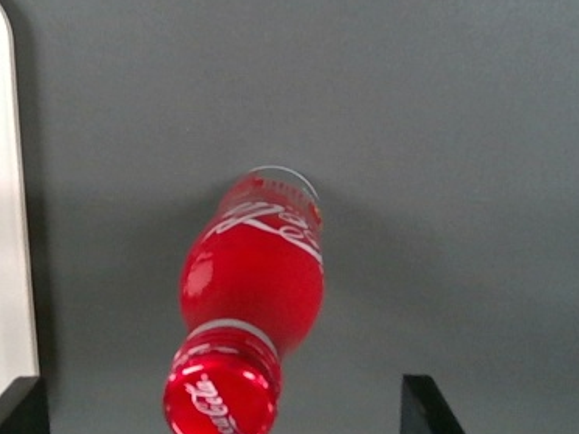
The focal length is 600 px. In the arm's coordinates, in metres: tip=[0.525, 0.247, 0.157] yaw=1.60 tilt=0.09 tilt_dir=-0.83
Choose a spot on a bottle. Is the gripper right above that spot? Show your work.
Bottle: at (251, 280)
Where the gripper would land: (218, 387)
Gap right in the image: about 0.005 m
Gap up in the image: about 0.016 m
Image right, in the arm's axes = (cos(yaw), sin(yaw)) = (cos(1.60), sin(1.60)) = (-0.029, 1.000)
Image up, in the arm's axes = (-sin(yaw), cos(yaw)) = (-1.000, -0.029)
Move = gap right * image right + gap up * image up = 0.005 * (-0.029, 1.000) + 0.016 * (-1.000, -0.029) = (-0.016, 0.005) m
Target = tip + move = (0.525, 0.247) + (-0.016, 0.005) = (0.509, 0.252) m
Length of the move = sqrt((-0.016)^2 + 0.005^2) = 0.017 m
Lined up (within 0.02 m)? 0.017 < 0.02, so yes
